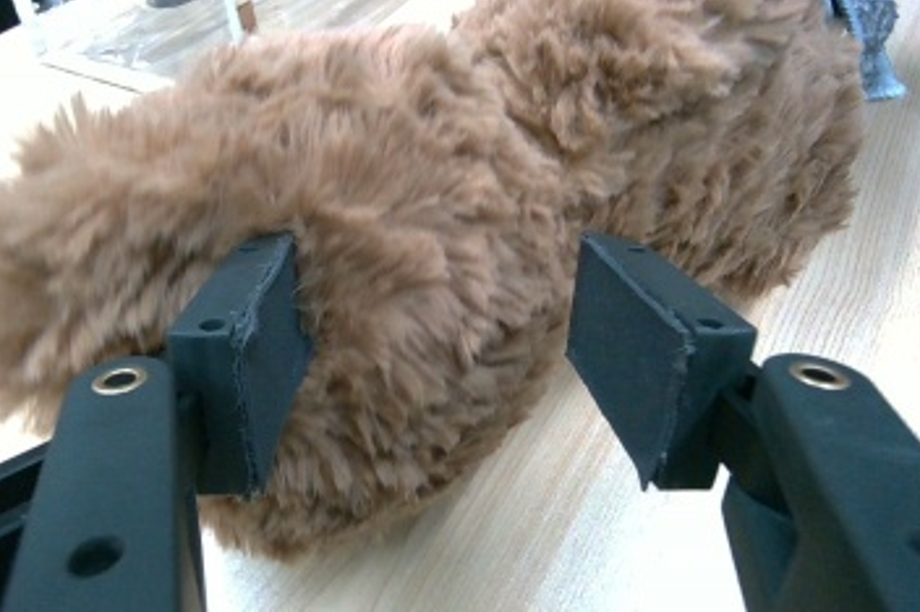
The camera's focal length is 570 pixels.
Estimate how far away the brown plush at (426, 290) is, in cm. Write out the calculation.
True size ≈ 10.7 cm
Edge pixels: (332, 36), (487, 453)
Apparent size = sqrt((487 - 332)^2 + (453 - 36)^2) = 445 px
Depth = focal length * true size / apparent size = 570 * 10.7 / 445 = 13.7 cm
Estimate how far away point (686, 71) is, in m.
0.139
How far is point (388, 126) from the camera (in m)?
0.117
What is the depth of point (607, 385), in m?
0.100
